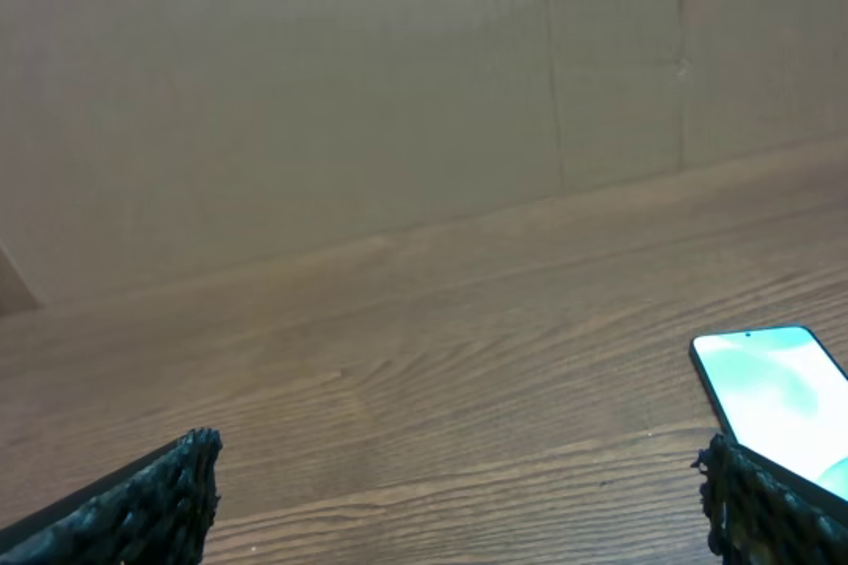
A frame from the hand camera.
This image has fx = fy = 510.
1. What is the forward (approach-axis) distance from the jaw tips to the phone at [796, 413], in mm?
about 148 mm
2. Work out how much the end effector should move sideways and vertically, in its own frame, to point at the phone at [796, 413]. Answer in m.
right by 0.181 m / down by 0.114 m
